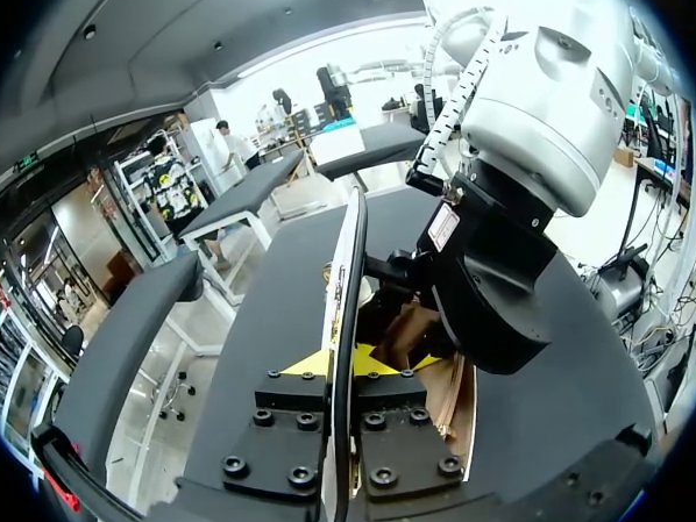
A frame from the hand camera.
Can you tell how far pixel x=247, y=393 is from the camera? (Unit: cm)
about 34.1 cm
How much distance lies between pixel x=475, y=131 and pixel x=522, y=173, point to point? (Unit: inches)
about 1.3 in
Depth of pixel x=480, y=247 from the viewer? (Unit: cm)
about 11.6 cm
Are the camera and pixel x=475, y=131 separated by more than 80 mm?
yes
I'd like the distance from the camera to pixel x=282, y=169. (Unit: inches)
about 74.9 in
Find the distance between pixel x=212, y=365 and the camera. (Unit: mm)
about 1403 mm
